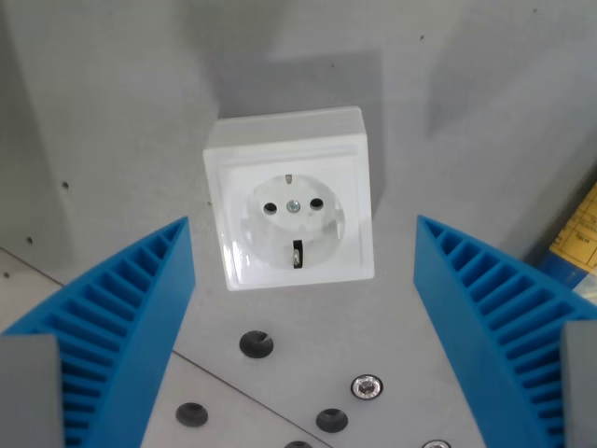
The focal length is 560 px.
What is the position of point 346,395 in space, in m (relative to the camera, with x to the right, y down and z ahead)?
(0.025, 0.091, 0.312)

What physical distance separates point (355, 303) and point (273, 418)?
0.288ft

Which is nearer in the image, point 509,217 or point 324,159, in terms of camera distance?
point 324,159

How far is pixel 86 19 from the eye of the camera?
0.766ft

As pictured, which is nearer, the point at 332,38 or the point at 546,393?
the point at 546,393

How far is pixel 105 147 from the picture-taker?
0.256m

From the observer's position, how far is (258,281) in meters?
0.230

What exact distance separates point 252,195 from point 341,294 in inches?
3.57

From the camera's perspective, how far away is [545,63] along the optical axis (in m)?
0.238

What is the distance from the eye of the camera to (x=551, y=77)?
24.0 centimetres

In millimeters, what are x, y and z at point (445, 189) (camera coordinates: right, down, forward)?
(67, -19, 262)

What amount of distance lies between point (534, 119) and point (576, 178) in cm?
3.6

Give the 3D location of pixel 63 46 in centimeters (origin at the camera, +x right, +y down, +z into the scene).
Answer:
(-9.9, -7.7, 23.8)

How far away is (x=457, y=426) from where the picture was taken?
320mm

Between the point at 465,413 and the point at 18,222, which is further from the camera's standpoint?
the point at 465,413

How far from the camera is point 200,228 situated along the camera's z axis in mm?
272

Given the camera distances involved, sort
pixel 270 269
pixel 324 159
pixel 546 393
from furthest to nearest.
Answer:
pixel 270 269, pixel 324 159, pixel 546 393

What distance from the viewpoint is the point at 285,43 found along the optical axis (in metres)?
0.236

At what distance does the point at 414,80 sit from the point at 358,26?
3.3 centimetres

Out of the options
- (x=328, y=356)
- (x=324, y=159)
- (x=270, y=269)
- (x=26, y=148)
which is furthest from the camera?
(x=328, y=356)

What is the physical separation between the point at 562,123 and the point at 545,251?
63mm

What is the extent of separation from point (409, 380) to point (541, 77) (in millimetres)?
167

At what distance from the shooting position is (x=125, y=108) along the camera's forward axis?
24.9cm
